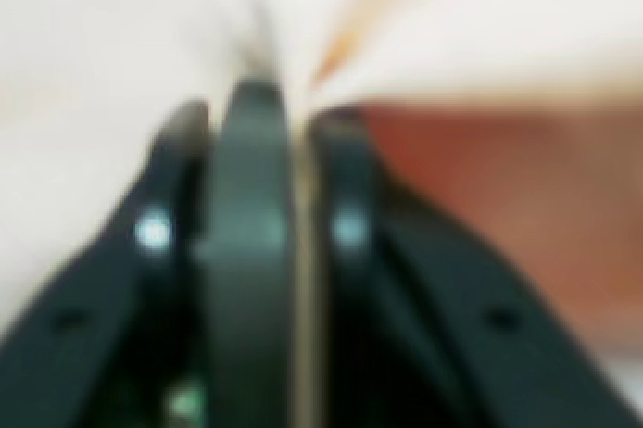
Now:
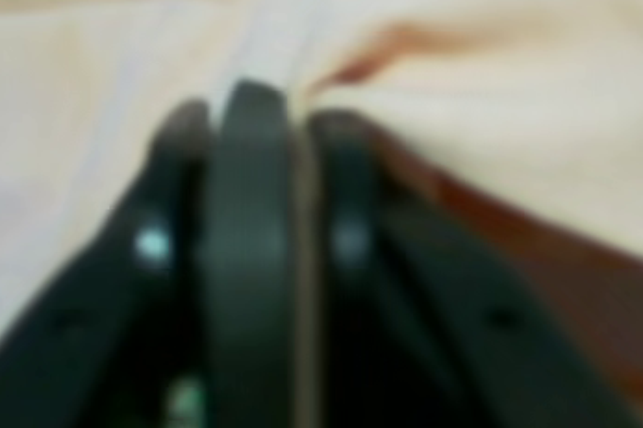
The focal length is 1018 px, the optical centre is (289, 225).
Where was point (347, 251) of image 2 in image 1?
on the gripper
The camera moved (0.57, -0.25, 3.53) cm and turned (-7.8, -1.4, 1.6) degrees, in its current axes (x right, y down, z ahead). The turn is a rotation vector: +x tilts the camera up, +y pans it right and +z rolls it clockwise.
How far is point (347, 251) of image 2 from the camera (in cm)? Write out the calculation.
In image 1: it moves with the camera, so can't triangulate
Estimated depth: about 9.7 cm
